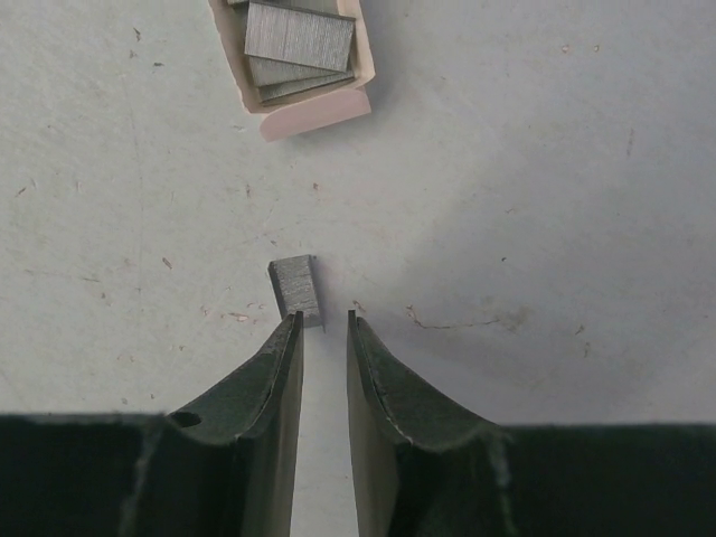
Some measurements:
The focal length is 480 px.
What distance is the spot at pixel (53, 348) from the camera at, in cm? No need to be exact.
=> Depth: 16 cm.
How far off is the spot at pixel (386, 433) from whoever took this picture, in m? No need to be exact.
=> It's roughly 0.06 m from the lens.
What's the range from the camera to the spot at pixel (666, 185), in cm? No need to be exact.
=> 15 cm or so.
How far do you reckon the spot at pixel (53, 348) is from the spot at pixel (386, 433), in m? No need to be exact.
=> roughly 0.14 m
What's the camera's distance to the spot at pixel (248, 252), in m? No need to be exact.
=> Maybe 0.15 m.
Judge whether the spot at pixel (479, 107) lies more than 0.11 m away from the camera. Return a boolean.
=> True
